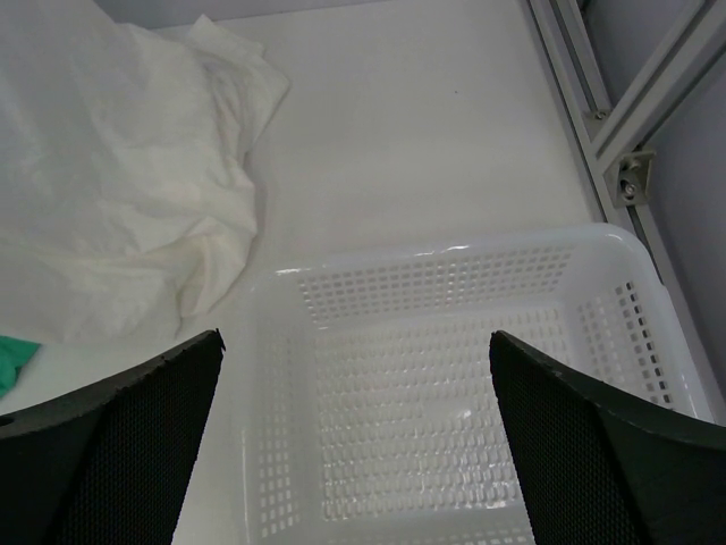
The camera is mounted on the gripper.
What's the distance to the spot at (562,379) from the camera position?
100 millimeters

Could you estimate how far the spot at (442,449) is from the camera?
419 millimeters

Please tell me whether the spot at (566,503) or the spot at (344,457) is farther from the camera.
the spot at (344,457)

distance camera the spot at (559,259)
399 millimeters

Work out how far the spot at (342,390) is from the camera's viewpoint.
445 millimeters

Say how far the spot at (562,379) is from the spot at (342,390).
363 millimeters

Estimate the distance that separates the spot at (559,259) and the spot at (564,385).
332 millimeters

